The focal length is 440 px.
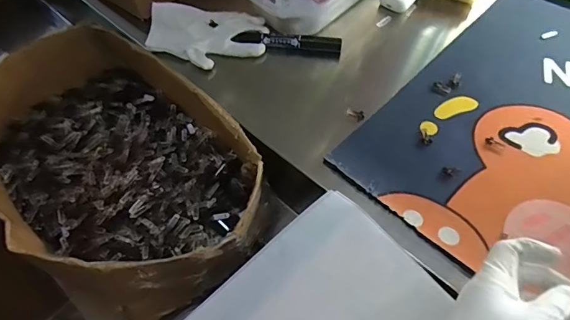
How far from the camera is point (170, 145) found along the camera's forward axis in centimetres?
64.1

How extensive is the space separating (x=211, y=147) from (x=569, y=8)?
542 millimetres

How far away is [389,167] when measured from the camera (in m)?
0.513

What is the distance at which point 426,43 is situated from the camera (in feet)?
3.048

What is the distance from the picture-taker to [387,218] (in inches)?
18.93

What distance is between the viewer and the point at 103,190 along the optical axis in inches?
23.86

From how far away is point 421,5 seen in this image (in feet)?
2.223

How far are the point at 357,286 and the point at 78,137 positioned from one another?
470 millimetres

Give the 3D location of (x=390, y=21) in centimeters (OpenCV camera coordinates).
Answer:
(15.5, -20.4, 65.5)

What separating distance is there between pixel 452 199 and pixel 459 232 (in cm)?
3.8

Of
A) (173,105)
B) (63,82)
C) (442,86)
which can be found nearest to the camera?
(442,86)

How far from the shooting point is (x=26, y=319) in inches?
52.35

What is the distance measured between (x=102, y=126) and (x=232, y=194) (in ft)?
0.768

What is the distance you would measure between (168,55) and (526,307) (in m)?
0.534

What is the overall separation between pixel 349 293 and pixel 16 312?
50.30 inches

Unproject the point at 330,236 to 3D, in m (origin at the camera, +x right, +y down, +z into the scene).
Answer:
(0.046, 0.076, 0.443)

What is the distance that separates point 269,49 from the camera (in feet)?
2.094

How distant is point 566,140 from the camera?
51.5 cm

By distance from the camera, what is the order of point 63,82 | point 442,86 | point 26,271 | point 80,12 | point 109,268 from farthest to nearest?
point 26,271 → point 80,12 → point 63,82 → point 442,86 → point 109,268

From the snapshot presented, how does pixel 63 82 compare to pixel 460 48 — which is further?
pixel 63 82

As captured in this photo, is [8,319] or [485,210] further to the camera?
[8,319]

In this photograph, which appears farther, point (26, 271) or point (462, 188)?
point (26, 271)

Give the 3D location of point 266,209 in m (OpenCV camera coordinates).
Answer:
(-0.025, 0.068, 0.608)
